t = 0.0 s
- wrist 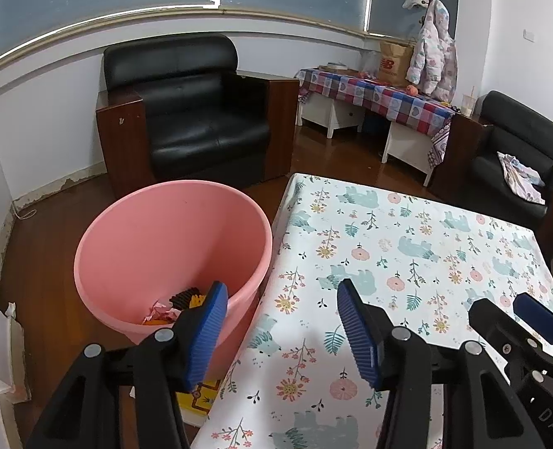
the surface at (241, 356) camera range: 20 cm
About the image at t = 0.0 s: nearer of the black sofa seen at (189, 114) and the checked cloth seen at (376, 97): the black sofa
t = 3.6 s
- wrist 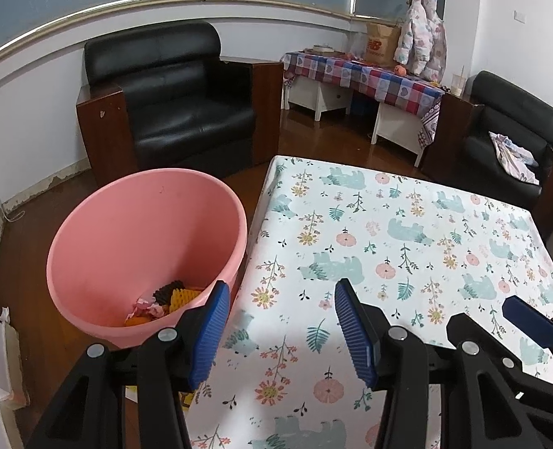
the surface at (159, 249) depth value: 37 cm
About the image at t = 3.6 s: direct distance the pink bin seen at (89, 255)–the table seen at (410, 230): 41 cm
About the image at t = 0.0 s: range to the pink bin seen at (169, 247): 37 cm
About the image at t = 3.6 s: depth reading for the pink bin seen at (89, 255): 26 cm
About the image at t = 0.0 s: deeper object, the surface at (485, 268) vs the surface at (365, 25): the surface at (365, 25)
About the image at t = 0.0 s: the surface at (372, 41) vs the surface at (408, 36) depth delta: 31 cm
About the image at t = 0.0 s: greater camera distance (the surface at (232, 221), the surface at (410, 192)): the surface at (410, 192)
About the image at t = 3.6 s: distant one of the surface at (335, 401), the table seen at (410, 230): the table seen at (410, 230)
